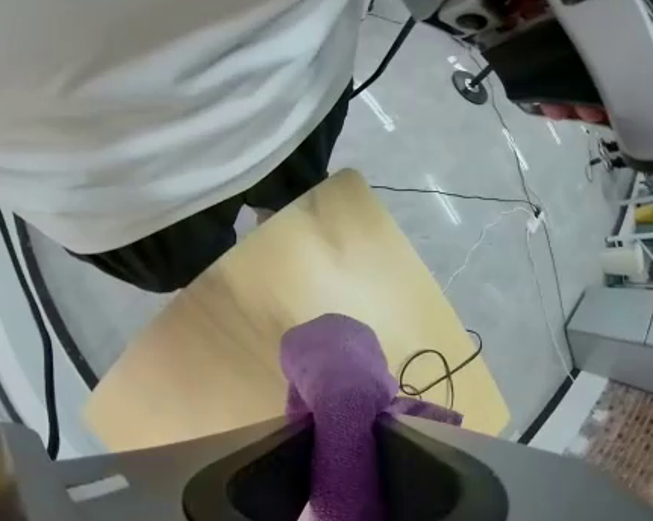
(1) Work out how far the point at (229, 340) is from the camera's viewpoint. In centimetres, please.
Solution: 28.3cm
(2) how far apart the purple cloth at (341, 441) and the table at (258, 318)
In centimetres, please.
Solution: 23.8cm
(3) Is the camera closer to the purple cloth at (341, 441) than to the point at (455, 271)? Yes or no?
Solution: yes
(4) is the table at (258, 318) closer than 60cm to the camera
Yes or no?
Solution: yes
